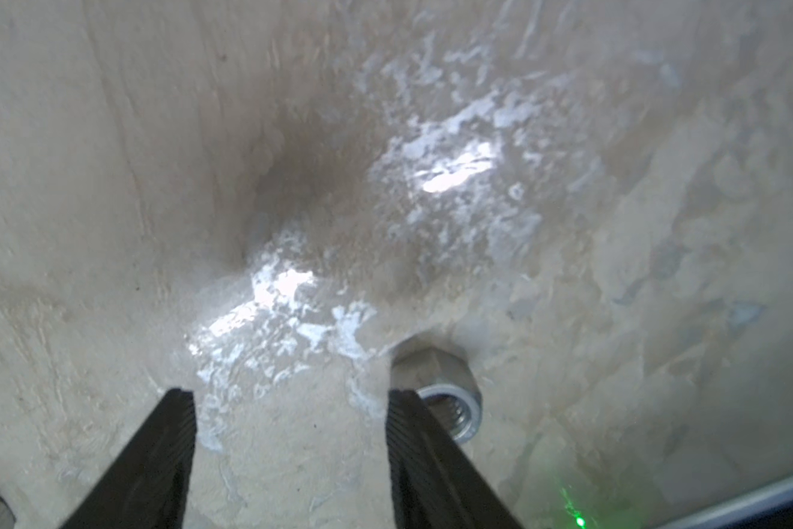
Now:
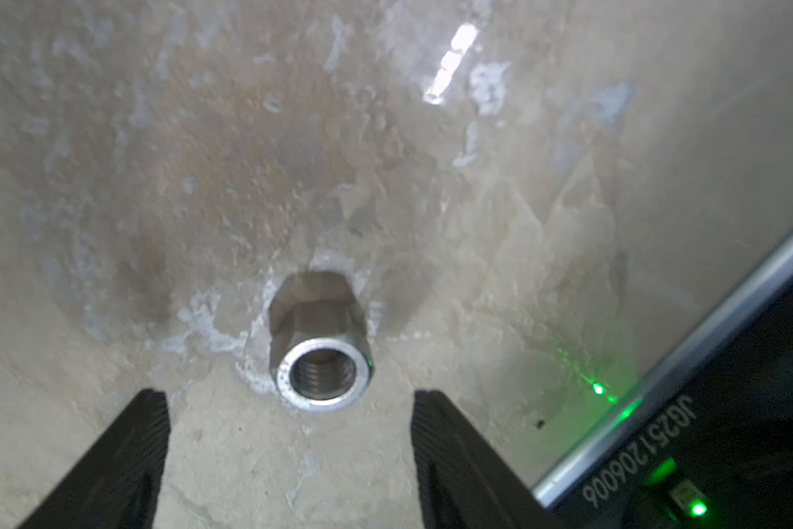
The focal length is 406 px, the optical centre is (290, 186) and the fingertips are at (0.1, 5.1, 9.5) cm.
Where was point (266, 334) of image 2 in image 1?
[388, 359]
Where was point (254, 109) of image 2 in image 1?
[499, 188]
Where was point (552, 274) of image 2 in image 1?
[628, 417]
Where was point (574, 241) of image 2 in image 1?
[657, 400]
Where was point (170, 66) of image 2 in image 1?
[460, 125]
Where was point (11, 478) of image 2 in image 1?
[90, 376]
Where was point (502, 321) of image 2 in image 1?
[570, 436]
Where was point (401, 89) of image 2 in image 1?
[609, 230]
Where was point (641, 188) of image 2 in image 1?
[726, 385]
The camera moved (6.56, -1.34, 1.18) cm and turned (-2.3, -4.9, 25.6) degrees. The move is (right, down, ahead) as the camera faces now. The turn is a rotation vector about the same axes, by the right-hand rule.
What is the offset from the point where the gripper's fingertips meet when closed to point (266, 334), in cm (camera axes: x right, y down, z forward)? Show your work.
Match in image 1: (388, 359)
Lens distortion: small
Without the rotation = (388, 359) rotated by (2.3, 4.9, -25.6) degrees = (486, 278)
Disparity in x = 486 - 266 = 220 px
Pixels from centre = 486 - 290 = 196 px
Depth = (focal length · move right - pixels from centre · move ahead) / disparity = (406 · 6.56 - 196 · 1.18) / 220 = (2663.36 - 231.28) / 220 = 2432.08 / 220 = 11.1 cm
Right of the camera ≈ -0.7 cm
Down from the camera ≈ 3.7 cm
Offset = (right, down, depth) - fingertips = (-0.7, 3.7, 11.1) - (0.1, 5.1, 9.5) = (-0.8, -1.4, 1.6) cm
Between the fingers? no
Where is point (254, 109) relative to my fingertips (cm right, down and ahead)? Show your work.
Match in image 1: (499, 188)
Lens distortion: small
Without the rotation = (499, 188) rotated by (2.3, 4.9, -25.6) degrees = (520, 69)
Disparity in x = 520 - 254 = 266 px
Pixels from centre = 520 - 290 = 230 px
Depth = (focal length · move right - pixels from centre · move ahead) / disparity = (406 · 6.56 - 230 · 1.18) / 266 = (2663.36 - 271.4) / 266 = 2391.96 / 266 = 9.0 cm
Right of the camera = (x - centre x) · depth / focal length = (254 - 290) · 9.0 / 406 = -0.8 cm
Down from the camera = (y - centre y) · depth / focal length = (109 - 186) · 9.0 / 406 = -1.7 cm
Offset = (right, down, depth) - fingertips = (-0.8, -1.7, 9.0) - (0.1, 5.1, 9.5) = (-0.9, -6.8, -0.5) cm
Between the fingers? no
